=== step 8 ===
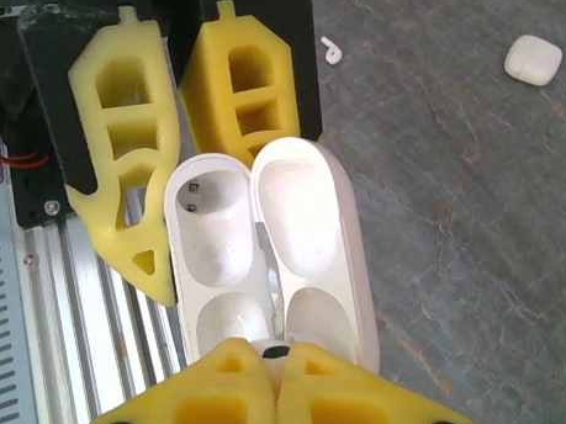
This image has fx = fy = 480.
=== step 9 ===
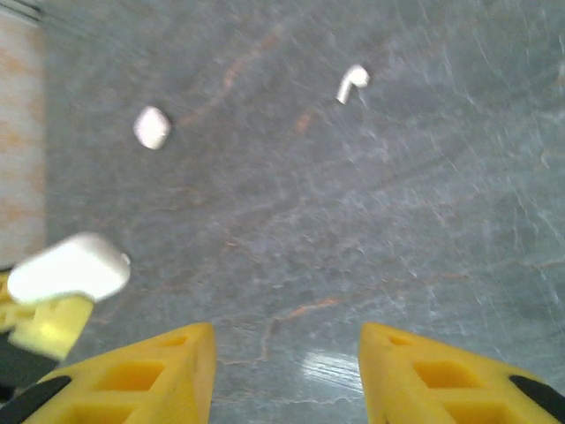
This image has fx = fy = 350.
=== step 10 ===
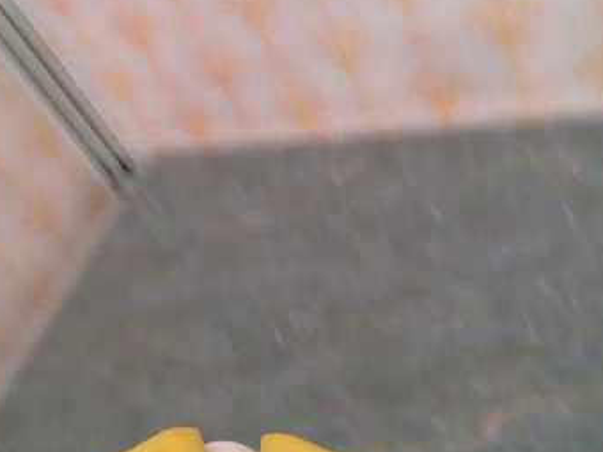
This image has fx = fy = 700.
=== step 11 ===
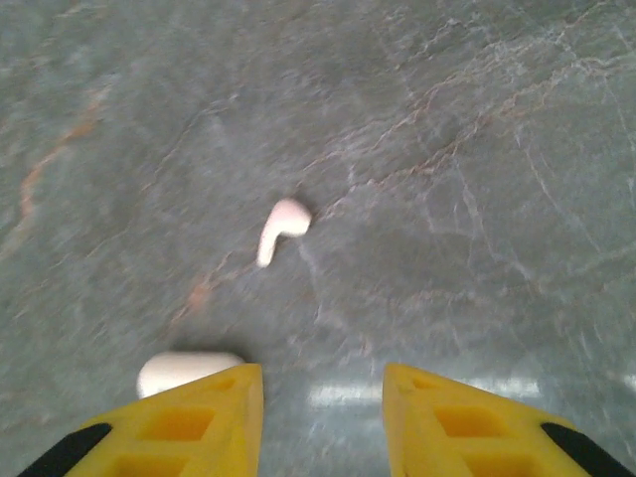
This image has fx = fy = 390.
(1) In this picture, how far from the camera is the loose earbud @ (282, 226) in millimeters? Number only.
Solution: 159
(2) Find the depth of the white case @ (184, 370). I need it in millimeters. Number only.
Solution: 180
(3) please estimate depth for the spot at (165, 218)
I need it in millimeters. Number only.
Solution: 185
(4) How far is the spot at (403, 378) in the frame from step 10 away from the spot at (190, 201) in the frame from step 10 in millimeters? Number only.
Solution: 336
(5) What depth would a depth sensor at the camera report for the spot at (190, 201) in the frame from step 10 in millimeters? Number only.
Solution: 731
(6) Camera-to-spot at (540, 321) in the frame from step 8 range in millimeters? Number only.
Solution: 381
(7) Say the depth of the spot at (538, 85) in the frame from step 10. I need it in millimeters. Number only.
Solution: 592
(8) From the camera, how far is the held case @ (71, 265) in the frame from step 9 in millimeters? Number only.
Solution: 191
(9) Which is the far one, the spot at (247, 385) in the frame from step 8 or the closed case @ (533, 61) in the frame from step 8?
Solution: closed case @ (533, 61) in the frame from step 8
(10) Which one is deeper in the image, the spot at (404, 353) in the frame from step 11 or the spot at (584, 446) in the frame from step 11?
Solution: spot at (404, 353) in the frame from step 11
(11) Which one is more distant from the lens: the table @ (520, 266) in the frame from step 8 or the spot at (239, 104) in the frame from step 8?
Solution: table @ (520, 266) in the frame from step 8
